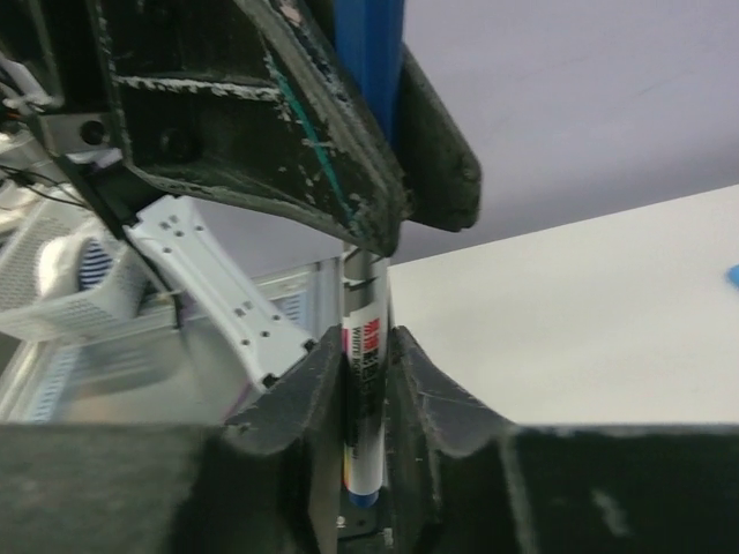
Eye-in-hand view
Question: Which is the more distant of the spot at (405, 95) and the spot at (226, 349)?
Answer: The spot at (226, 349).

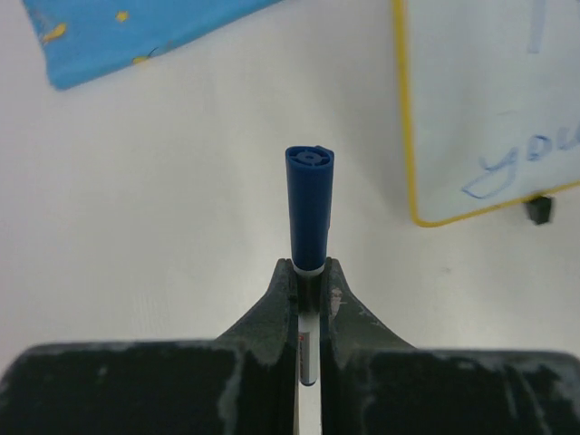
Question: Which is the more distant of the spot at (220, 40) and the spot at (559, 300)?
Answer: The spot at (220, 40).

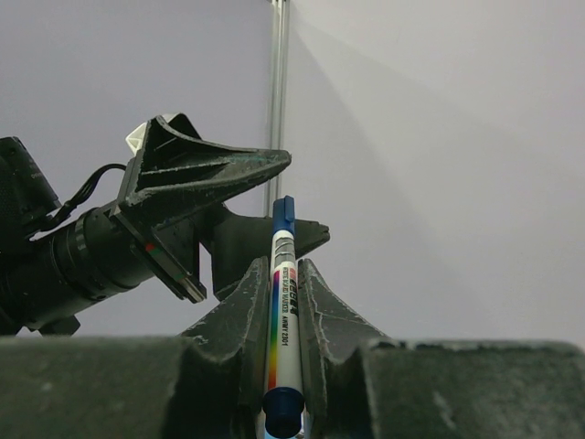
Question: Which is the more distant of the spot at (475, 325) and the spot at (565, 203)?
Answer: The spot at (475, 325).

